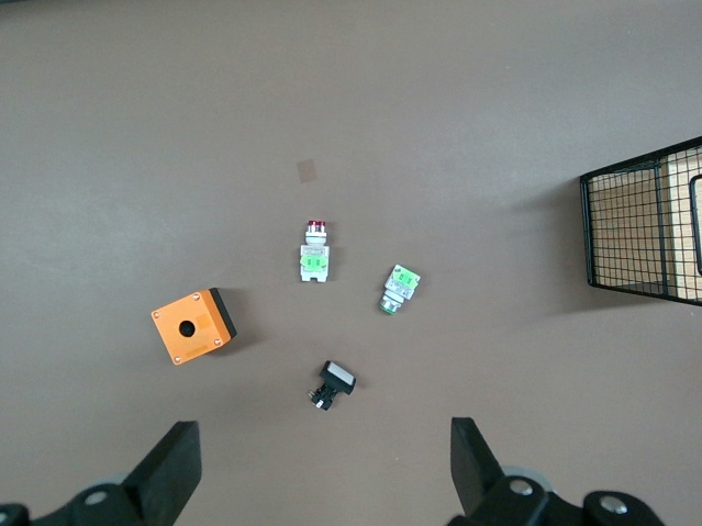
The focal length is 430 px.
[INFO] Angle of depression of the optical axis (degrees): 87°
